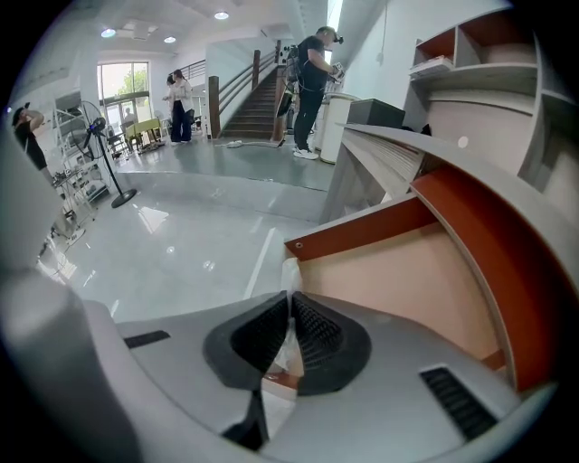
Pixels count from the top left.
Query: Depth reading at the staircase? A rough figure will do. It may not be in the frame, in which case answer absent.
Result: 269 centimeters
